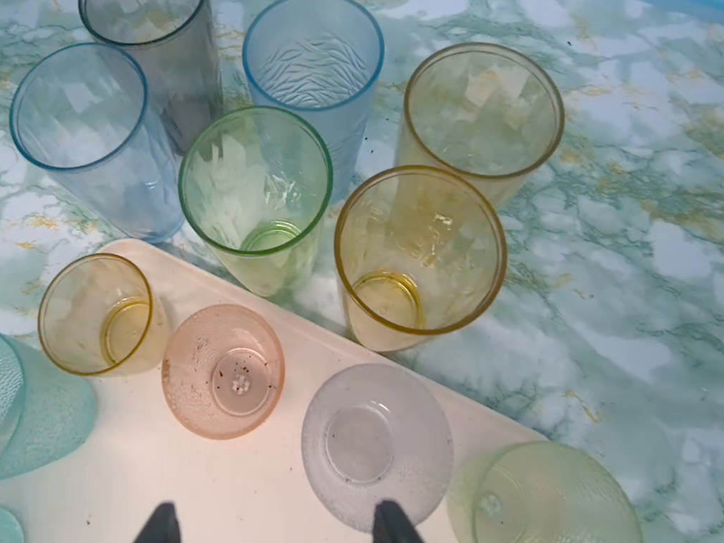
40 centimeters — is the spot at <314, 168> closer than that to the camera? Reply YES or NO.
YES.
Along the viewing direction, how far away is the spot at <296, 329>? Reply in plain English.
Depth: 36.2 centimeters.
How far does the spot at <347, 126> lie from the point of view of this shot? Reply in plain English.
Its depth is about 28.4 centimeters.
How far into the scene is the spot at <638, 411>, counting from the camera? Reply in plain English.
37.6 centimeters from the camera.
From the camera, how far is the spot at <317, 15>? Reply in plain English.
That's 29.3 centimeters.
How far back from the lens is the spot at <487, 385>? Reply in plain English.
Its depth is about 37.0 centimeters.
Along the viewing direction, how far away is the spot at <690, 318>? Reply in plain English.
It's about 40.0 centimeters away.
